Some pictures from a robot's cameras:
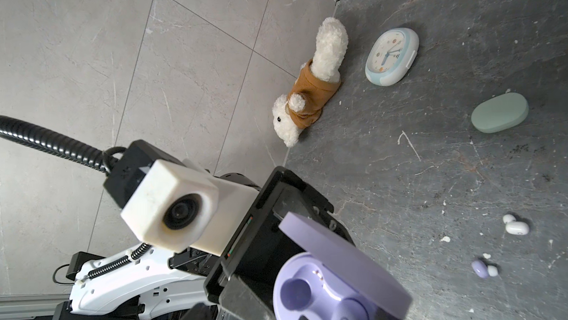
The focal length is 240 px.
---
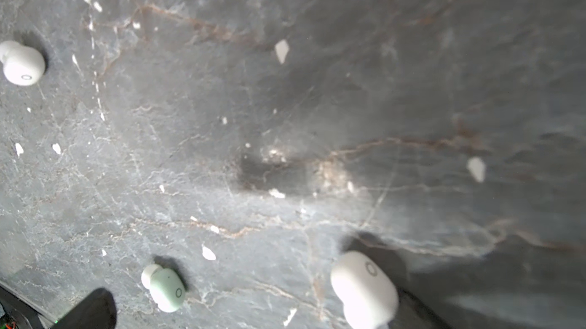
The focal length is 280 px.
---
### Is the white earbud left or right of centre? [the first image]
Right

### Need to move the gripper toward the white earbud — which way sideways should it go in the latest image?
Left

